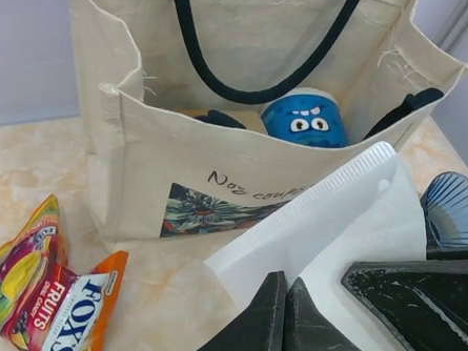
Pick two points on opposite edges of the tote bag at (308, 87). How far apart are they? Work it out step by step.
True span ≈ 37.0 cm
Edge pixels: (81, 113), (465, 70)
Apparent span = √((465 − 81)² + (113 − 70)²) = 386 px
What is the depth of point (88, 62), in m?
0.33
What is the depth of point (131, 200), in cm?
36.6
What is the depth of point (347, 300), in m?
0.20
